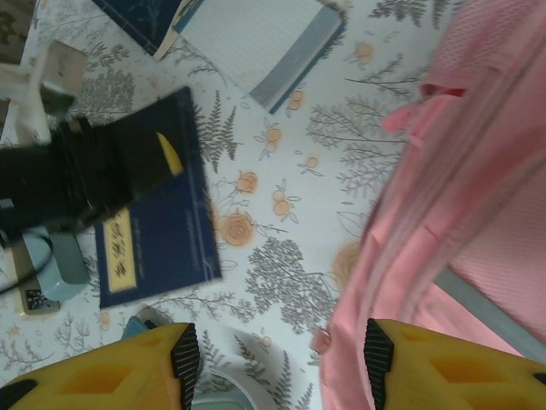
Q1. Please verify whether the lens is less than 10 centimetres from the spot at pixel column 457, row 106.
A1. No.

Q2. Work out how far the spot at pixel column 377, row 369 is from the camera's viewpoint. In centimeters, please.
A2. About 8.4 centimetres.

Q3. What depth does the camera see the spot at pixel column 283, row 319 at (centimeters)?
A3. About 26.4 centimetres.

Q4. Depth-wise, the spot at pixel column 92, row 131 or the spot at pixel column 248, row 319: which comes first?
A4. The spot at pixel column 92, row 131.

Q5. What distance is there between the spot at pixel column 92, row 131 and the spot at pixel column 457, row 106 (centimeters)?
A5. About 22.2 centimetres.

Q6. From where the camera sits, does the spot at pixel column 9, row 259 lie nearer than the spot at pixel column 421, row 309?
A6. No.

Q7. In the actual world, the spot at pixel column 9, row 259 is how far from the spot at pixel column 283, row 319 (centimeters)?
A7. About 29.3 centimetres.

